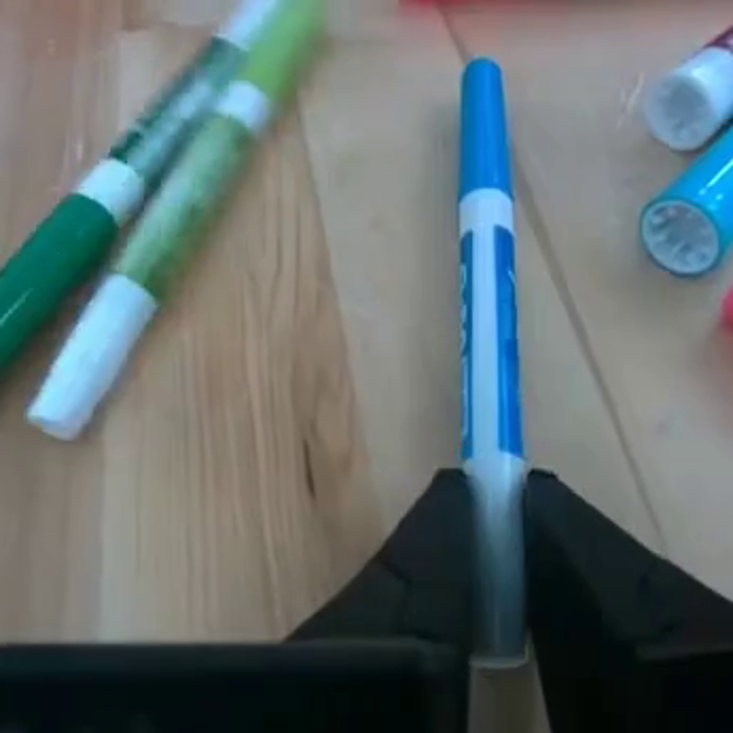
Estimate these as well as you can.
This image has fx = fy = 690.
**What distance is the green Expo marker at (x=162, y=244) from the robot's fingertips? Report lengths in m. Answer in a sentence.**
The gap is 0.076 m.

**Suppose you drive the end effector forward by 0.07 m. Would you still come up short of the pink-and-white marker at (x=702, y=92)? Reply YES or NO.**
NO

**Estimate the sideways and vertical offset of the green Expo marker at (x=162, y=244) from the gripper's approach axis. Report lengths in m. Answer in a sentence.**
The alignment correction needed for the green Expo marker at (x=162, y=244) in gripper coordinates is 0.060 m to the left and 0.037 m up.

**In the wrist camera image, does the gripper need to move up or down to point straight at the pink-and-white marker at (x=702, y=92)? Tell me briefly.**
Needs to go up.

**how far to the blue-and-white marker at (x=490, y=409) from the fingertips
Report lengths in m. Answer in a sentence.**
It measures 0.018 m.

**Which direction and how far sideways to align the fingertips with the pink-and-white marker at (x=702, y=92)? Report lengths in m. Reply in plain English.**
Roughly 0.044 m to the right for the pink-and-white marker at (x=702, y=92).

